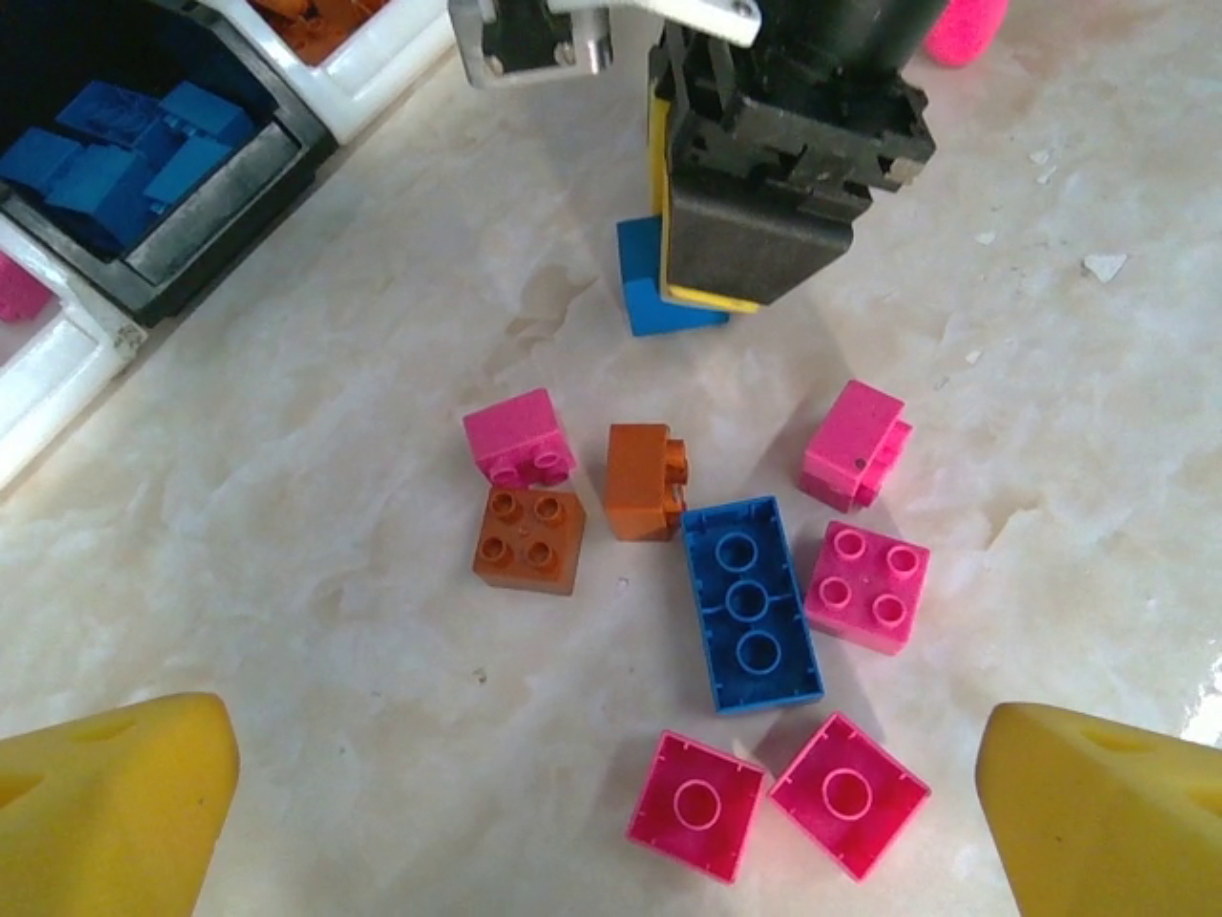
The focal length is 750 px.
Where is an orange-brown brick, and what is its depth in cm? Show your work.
Pixel: (531, 530)
Opposite edges: (479, 534), (579, 545)
Size in pixels = sqrt((579 - 479)^2 + (545 - 534)^2) = 101 px
Physical size ≈ 3.4 cm
Depth = focal length * physical size / size in pixels = 750 * 3.4 / 101 = 25.2 cm
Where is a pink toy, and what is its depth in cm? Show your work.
Pixel: (846, 791)
Opposite edges: (812, 837), (885, 751)
Size in pixels = sqrt((885 - 812)^2 + (837 - 751)^2) = 113 px
Physical size ≈ 3.1 cm
Depth = focal length * physical size / size in pixels = 750 * 3.1 / 113 = 20.6 cm
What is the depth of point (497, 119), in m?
0.371
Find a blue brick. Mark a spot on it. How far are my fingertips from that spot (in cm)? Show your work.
Where the fingertips would meet: at (604, 739), depth ≈ 9.4 cm
Blue brick: at (760, 660), depth ≈ 22.8 cm
Forward = object depth - fingertip depth = 22.8 - 9.4 = 13.4 cm
Right of the fingertips ≈ 4.9 cm
Down from the fingertips ≈ 2.5 cm
Distance = sqrt(forward^2 + right^2 + down^2) = sqrt(13.4^2 + 4.9^2 + 2.5^2) = 14.5 cm
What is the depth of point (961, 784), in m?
0.220
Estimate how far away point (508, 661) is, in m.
0.259
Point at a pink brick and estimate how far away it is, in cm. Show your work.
Pixel: (867, 581)
Opposite edges: (813, 572), (917, 604)
Size in pixels = sqrt((917 - 813)^2 + (604 - 572)^2) = 109 px
Physical size ≈ 3.1 cm
Depth = focal length * physical size / size in pixels = 750 * 3.1 / 109 = 21.3 cm
